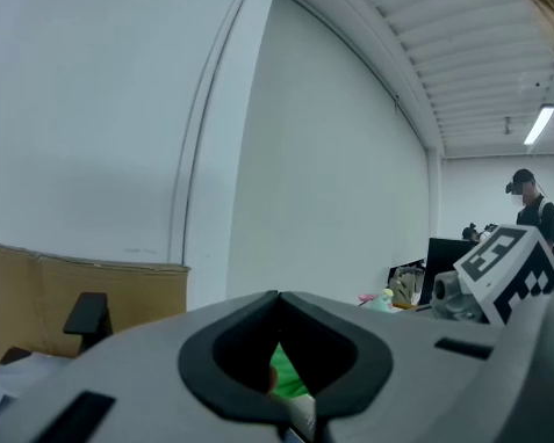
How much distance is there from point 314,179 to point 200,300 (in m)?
0.695

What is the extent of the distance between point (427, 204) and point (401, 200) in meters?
1.781

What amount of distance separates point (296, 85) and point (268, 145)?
1.298 ft

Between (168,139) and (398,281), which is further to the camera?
(398,281)

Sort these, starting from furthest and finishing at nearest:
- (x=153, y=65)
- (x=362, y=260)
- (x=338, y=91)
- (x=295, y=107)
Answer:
(x=362, y=260), (x=338, y=91), (x=295, y=107), (x=153, y=65)

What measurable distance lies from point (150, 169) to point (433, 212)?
3.854m

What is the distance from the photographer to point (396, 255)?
1.651 metres

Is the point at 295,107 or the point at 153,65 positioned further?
the point at 295,107

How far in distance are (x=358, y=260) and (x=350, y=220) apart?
315 mm

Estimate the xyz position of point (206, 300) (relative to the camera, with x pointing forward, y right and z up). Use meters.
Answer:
(0.362, -0.157, -0.180)

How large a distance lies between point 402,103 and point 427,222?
216.2cm

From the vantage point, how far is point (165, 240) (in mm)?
330

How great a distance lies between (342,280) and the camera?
1.042 metres

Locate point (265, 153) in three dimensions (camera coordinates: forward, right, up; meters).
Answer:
(0.652, -0.046, 0.267)

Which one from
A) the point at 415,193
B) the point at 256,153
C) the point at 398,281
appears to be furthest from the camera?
the point at 415,193

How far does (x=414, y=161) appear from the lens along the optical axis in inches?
78.25

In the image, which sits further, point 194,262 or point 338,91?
point 338,91

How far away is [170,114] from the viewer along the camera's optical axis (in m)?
0.306

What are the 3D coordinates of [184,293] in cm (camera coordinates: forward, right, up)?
(32.3, -18.9, -15.1)

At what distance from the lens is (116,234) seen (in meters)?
0.273

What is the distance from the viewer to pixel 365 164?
1116 mm

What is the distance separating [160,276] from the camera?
296 millimetres

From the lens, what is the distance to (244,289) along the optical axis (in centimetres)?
64.6
